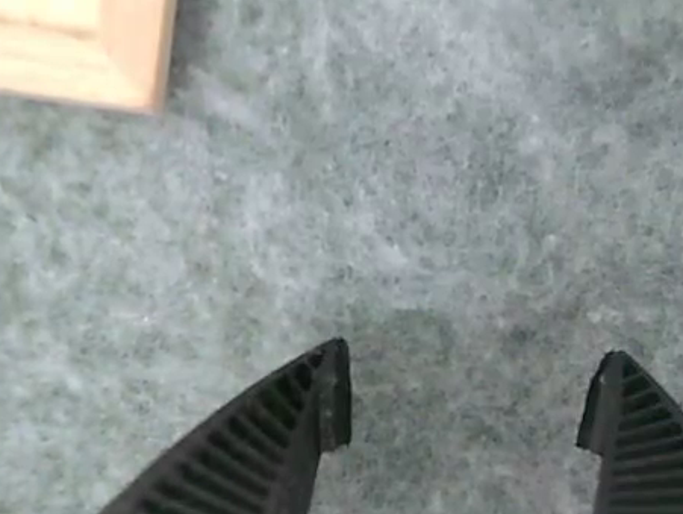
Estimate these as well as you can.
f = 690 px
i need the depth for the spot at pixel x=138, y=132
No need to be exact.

118 millimetres

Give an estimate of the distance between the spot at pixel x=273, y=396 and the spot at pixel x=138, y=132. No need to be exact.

50 millimetres

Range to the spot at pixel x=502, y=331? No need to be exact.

127 millimetres

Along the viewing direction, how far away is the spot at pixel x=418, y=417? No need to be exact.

126 millimetres

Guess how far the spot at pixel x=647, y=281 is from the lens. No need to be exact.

130 millimetres

